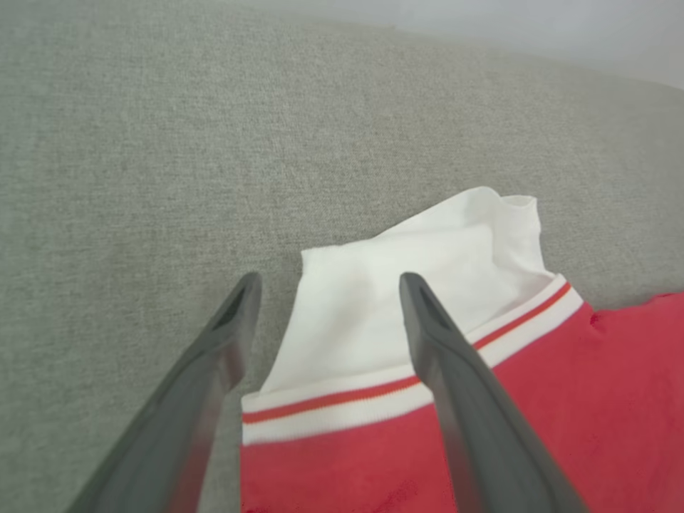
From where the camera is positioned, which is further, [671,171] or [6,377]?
[671,171]

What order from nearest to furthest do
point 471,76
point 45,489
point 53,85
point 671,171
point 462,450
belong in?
point 462,450 < point 45,489 < point 53,85 < point 471,76 < point 671,171

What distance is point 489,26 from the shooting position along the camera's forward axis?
1.297ft

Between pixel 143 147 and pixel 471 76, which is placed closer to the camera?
pixel 143 147

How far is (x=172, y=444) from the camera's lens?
5.8cm

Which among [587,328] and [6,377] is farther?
[587,328]

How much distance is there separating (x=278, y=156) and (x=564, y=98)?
242 mm

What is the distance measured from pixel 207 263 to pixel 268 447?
0.066 meters

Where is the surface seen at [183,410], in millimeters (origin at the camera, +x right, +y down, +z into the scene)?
(-30, 30, 63)

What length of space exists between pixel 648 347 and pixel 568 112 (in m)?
0.177

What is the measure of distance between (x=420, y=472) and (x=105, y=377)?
108 mm

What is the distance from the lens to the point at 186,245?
0.405ft

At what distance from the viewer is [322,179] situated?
15.5 cm

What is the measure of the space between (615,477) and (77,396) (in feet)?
0.676

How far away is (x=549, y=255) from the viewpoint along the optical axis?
18.7 centimetres

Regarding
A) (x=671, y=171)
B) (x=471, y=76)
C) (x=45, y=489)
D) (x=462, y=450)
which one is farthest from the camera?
(x=671, y=171)

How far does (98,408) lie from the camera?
97mm

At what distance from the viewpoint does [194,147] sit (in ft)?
0.461

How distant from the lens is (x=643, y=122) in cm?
30.1

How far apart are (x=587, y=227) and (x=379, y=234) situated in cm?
14.3

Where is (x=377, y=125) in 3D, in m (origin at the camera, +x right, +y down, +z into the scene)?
(0.018, -0.068, 0.182)

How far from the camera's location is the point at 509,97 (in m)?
0.239

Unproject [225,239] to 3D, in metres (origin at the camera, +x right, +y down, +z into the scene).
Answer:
(-0.044, -0.006, 0.129)
